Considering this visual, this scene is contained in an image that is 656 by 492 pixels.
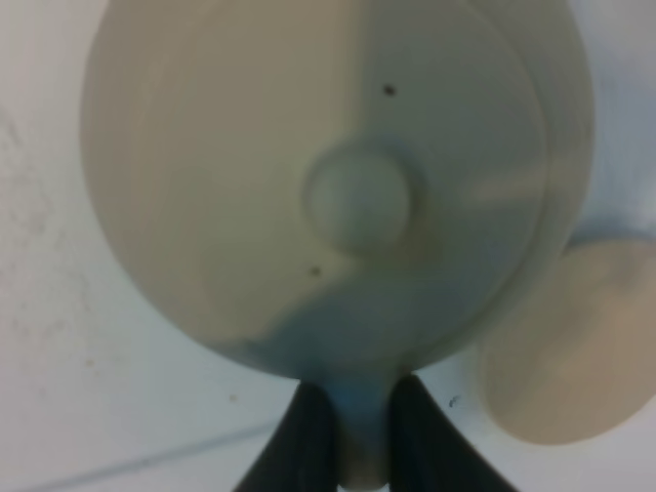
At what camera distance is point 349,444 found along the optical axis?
0.105 metres

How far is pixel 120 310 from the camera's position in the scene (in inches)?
9.21

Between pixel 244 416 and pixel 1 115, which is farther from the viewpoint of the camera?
pixel 244 416

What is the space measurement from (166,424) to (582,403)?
0.191 m

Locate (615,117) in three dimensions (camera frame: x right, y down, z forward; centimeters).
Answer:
(12.1, -5.5, 26.7)

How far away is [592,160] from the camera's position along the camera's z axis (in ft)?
0.873

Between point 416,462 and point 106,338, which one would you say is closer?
point 416,462

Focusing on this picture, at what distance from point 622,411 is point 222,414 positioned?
0.193m

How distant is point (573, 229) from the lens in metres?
0.266

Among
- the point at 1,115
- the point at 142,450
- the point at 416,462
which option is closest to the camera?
the point at 416,462

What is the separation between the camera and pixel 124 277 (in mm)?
228

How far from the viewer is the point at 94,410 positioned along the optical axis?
247 millimetres

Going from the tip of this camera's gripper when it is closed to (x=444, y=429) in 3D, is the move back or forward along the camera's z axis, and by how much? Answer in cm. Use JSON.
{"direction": "back", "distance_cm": 2.5}

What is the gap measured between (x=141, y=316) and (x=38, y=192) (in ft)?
0.191

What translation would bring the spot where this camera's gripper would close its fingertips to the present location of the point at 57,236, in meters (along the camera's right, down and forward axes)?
(-0.096, -0.034, 0.097)

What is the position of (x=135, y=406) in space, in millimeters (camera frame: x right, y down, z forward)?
(-78, 64, 251)

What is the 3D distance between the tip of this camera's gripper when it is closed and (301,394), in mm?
15

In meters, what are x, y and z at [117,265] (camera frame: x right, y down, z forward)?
(-0.077, 0.007, 0.226)

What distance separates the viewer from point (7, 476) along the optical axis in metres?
0.247

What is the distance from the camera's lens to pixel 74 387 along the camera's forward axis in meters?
0.241

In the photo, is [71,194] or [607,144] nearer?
[71,194]

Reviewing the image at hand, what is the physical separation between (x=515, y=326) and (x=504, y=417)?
0.049 m

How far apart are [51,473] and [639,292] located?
263mm

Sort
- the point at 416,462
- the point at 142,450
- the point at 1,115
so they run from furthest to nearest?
the point at 142,450, the point at 1,115, the point at 416,462

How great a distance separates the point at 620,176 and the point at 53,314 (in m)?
0.239

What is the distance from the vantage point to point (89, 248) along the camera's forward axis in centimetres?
22.2

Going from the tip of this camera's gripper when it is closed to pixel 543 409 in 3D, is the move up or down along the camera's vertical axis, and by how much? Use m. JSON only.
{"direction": "down", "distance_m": 0.046}
